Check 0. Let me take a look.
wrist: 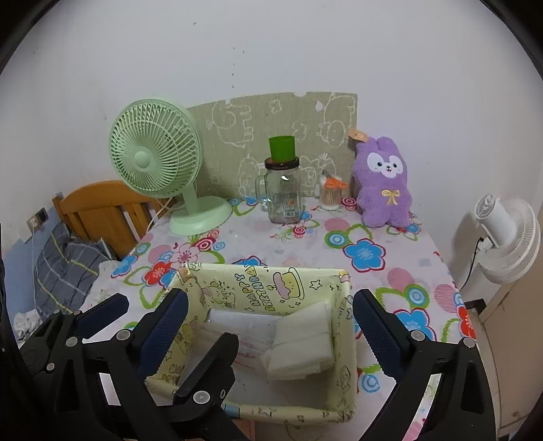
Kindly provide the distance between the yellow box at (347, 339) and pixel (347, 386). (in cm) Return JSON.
{"estimate_cm": 4.3}

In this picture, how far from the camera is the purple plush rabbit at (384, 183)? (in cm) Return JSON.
{"estimate_cm": 38.8}

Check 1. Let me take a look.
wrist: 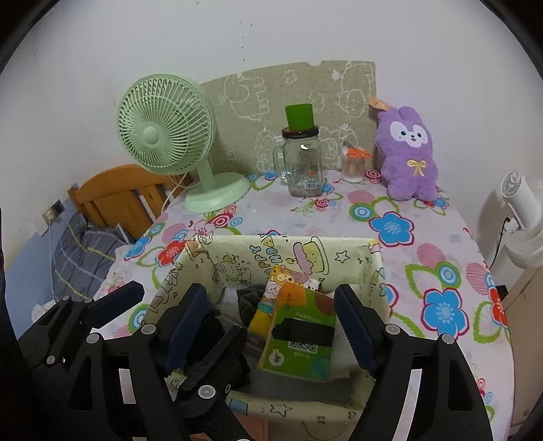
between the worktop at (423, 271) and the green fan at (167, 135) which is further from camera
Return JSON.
{"estimate": "green fan"}

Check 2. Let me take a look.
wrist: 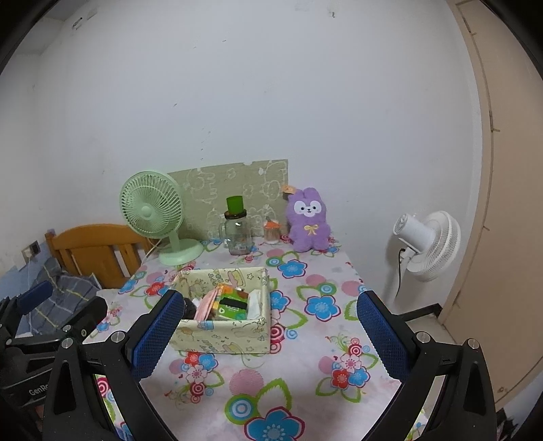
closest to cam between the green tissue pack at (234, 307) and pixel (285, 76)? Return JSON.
{"estimate": "green tissue pack at (234, 307)"}

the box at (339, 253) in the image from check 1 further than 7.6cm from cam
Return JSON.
{"estimate": true}

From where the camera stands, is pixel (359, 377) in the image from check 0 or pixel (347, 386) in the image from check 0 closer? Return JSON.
{"estimate": "pixel (347, 386) in the image from check 0"}

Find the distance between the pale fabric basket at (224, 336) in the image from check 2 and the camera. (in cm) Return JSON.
{"estimate_cm": 30.4}

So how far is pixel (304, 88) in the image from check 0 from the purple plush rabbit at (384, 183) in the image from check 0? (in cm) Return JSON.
{"estimate_cm": 28.7}

